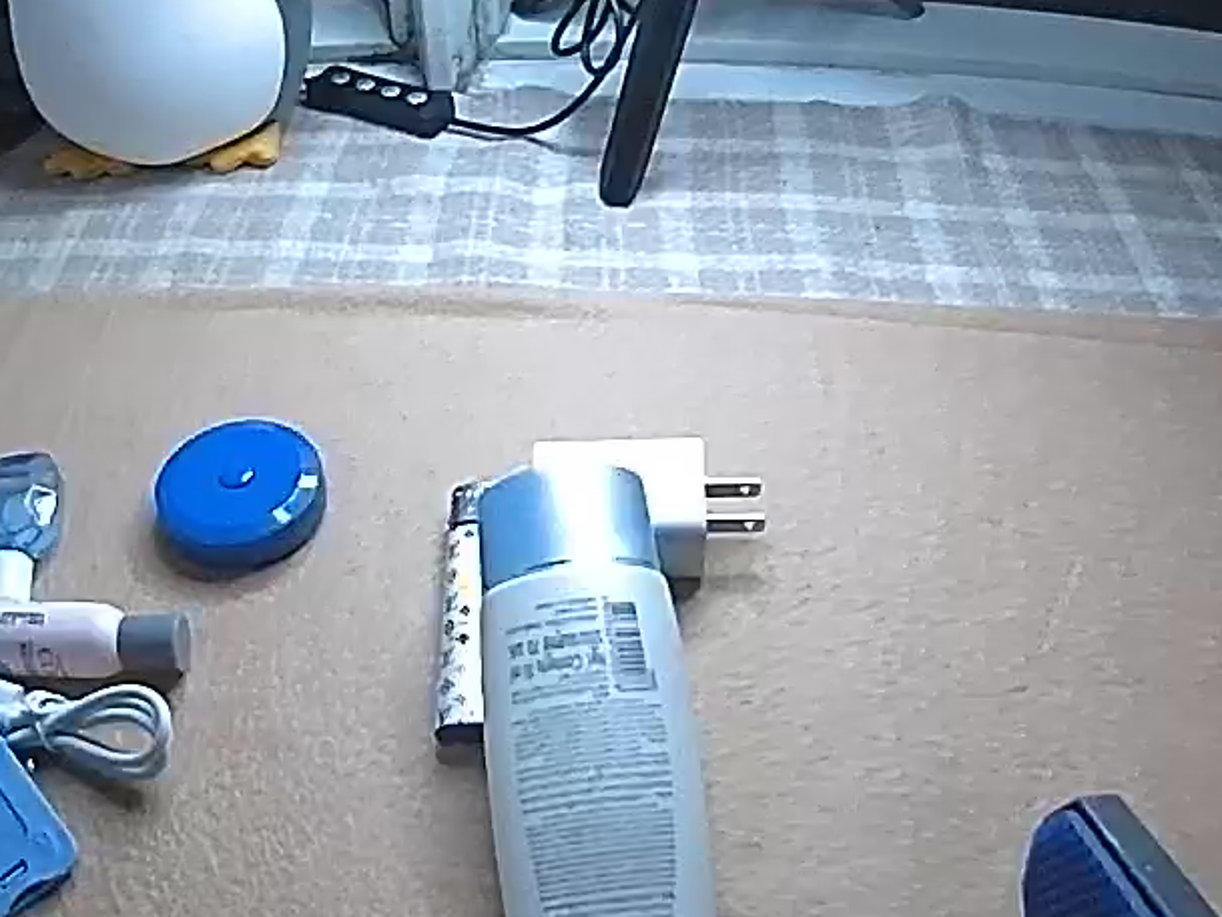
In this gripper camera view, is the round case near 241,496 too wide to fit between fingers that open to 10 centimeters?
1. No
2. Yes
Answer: 1
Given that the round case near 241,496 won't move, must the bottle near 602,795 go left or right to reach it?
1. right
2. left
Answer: 2
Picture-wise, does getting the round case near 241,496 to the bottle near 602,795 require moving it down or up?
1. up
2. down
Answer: 2
